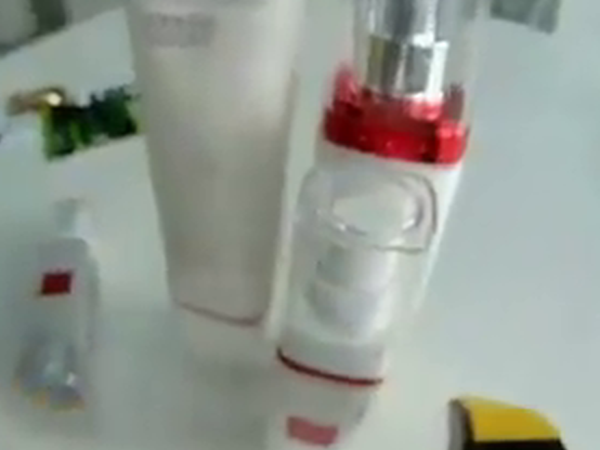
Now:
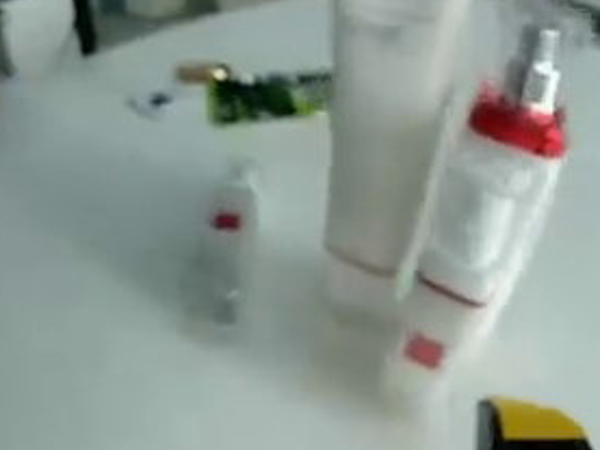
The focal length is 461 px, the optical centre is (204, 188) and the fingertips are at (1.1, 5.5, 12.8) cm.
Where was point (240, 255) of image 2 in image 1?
[77, 321]
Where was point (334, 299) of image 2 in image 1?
[196, 355]
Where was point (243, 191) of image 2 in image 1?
[72, 243]
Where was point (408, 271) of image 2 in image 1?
[274, 321]
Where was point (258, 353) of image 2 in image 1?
[117, 435]
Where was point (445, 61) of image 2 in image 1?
[279, 51]
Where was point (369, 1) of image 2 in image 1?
out of view
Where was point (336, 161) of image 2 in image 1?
[160, 197]
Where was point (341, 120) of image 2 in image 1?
[156, 146]
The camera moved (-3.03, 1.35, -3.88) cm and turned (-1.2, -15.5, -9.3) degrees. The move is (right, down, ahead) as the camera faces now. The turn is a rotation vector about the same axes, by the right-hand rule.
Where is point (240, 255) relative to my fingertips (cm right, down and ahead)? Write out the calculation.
In image 1: (77, 321)
Lens distortion: too large to triangulate
Depth by eye: about 23.1 cm
Right of the camera = (x - centre x) * depth / focal length = (240 - 204) * 23.1 / 461 = 1.8 cm
Down from the camera = (y - centre y) * depth / focal length = (255 - 188) * 23.1 / 461 = 3.4 cm
From the fingertips = (right, down, depth) - fingertips = (1.8, 3.4, 23.1) - (1.1, 5.5, 12.8) = (0.7, -2.1, 10.3) cm
Would the fingertips close on that exact spot? no
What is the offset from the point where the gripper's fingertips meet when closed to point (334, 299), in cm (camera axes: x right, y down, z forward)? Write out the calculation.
In image 1: (196, 355)
Lens distortion: small
With the camera's turn undone = (196, 355) rotated by (1.2, 15.5, 9.3) degrees = (295, 355)
Disparity in y = 355 - 299 = 56 px
Pixels from centre = 355 - 188 = 167 px
Depth = (focal length * move down - pixels from centre * move ahead) / disparity = (461 * 1.35 - 167 * (-3.88)) / 56 = (622.35 - (-647.96)) / 56 = 1270.31 / 56 = 22.7 cm
Right of the camera: about 6.7 cm
Down from the camera: about 5.8 cm
From the fingertips = (right, down, depth) - fingertips = (6.7, 5.8, 22.7) - (1.1, 5.5, 12.8) = (5.6, 0.3, 9.9) cm
Would the fingertips close on that exact spot? no
